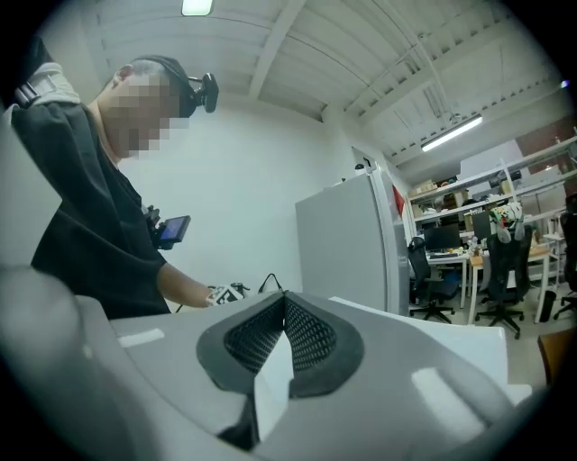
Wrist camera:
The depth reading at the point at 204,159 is 79.3 cm.
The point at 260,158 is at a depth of 97.5 cm.
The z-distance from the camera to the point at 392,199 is 51.2 cm.
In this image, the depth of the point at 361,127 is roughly 145.4 cm.
